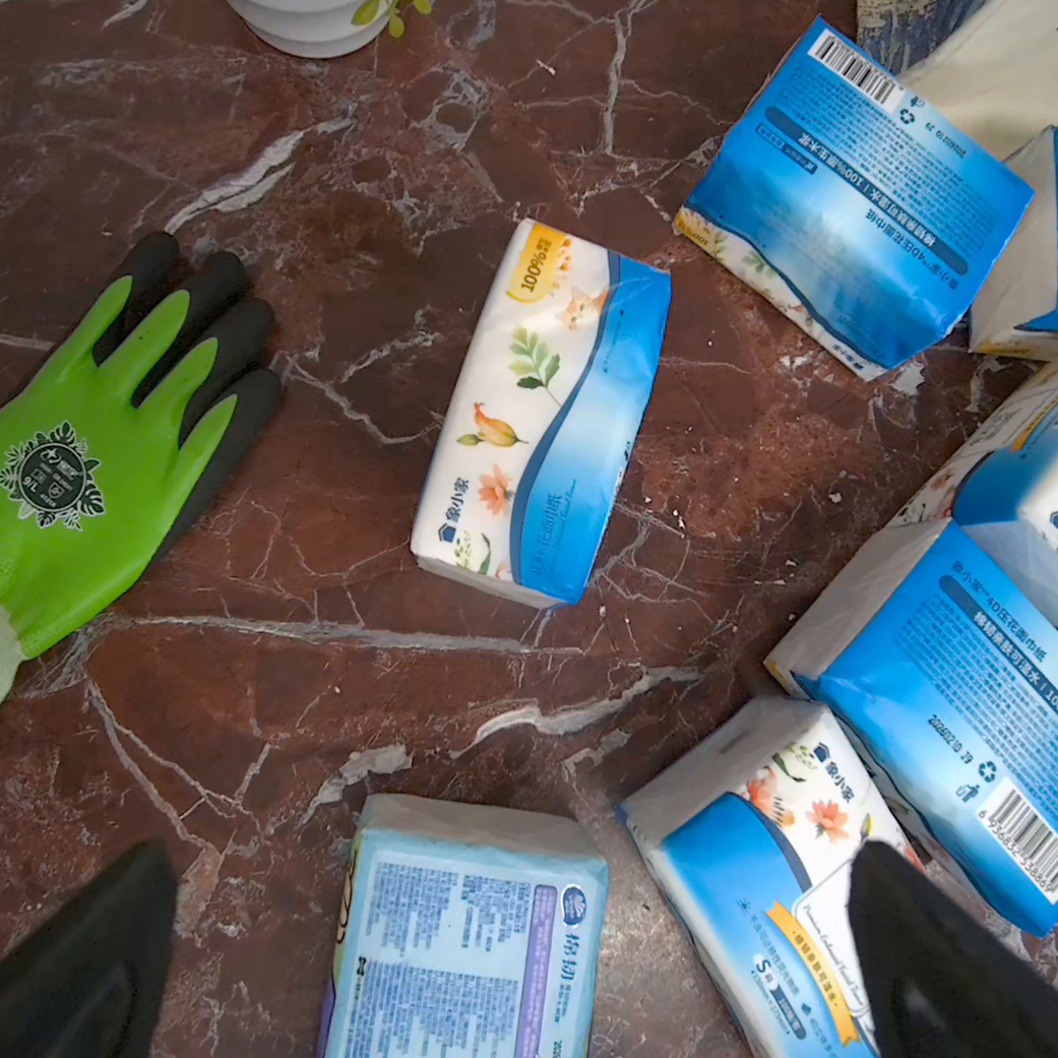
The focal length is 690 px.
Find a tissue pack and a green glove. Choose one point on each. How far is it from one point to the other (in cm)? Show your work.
Tissue pack: pixel (852, 206), depth ≈ 30.6 cm
Green glove: pixel (25, 533), depth ≈ 30.1 cm
Offset in the image plane ≈ 39.0 cm
Depth offset = 30.6 - 30.1 = 0.5 cm
Straight-line distance = sqrt(offset in the image plane^2 + depth offset^2) = sqrt(39.0^2 + 0.5^2) = 39.0 cm
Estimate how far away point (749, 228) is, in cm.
33.3
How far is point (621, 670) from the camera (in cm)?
33.7
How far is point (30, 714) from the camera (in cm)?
30.5
